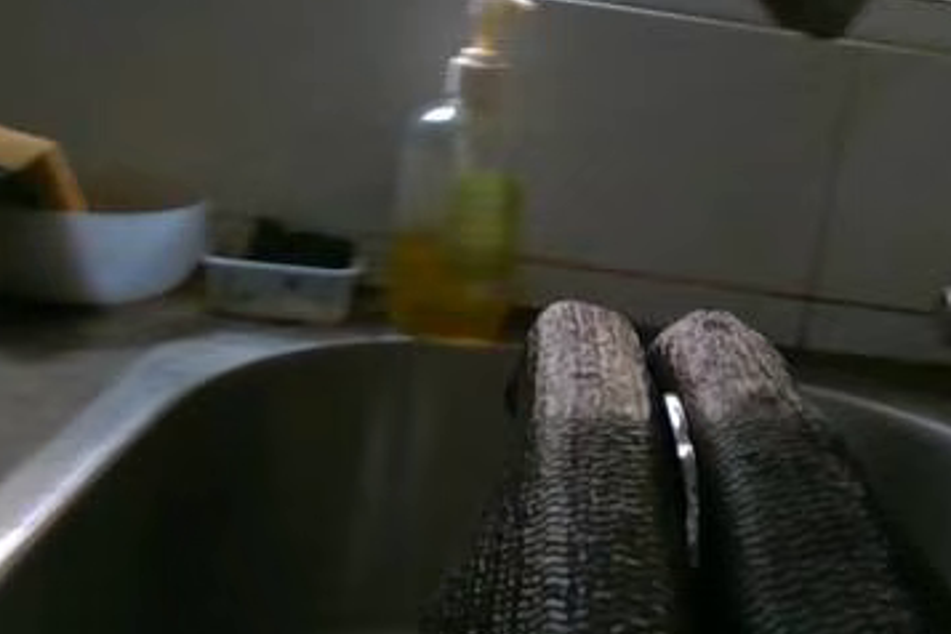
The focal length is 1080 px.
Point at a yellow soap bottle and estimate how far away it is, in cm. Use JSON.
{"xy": [459, 195], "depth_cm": 58.1}
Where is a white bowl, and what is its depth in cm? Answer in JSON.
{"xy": [62, 257], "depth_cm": 53.8}
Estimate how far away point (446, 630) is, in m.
0.063
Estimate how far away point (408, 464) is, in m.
0.595
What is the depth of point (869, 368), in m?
0.653
